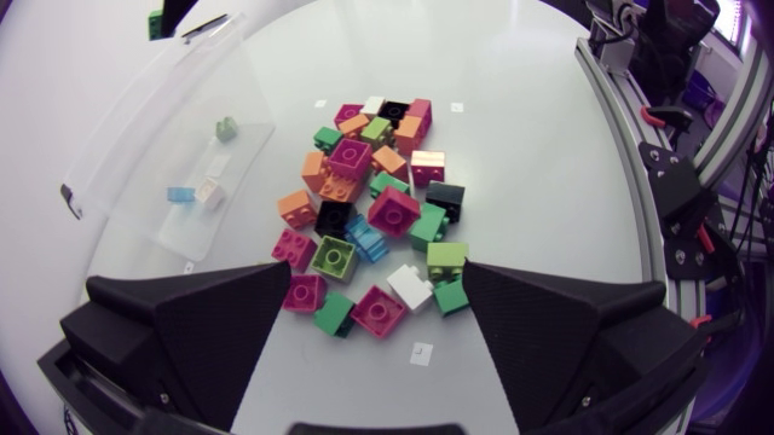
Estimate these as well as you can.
Distance from the green brick at (x=428, y=228) to the green block at (x=334, y=260)? No need to be exact.
9 cm
What gripper opening do I need for the green block at (x=334, y=260)? No need to be exact.
4 cm
Teleop here, how wide is the pink square brick at (x=393, y=212) so I can set the jaws? No need to be exact.
3 cm
From the camera, how far is the green brick at (x=428, y=228)? No need to be exact.
21 cm
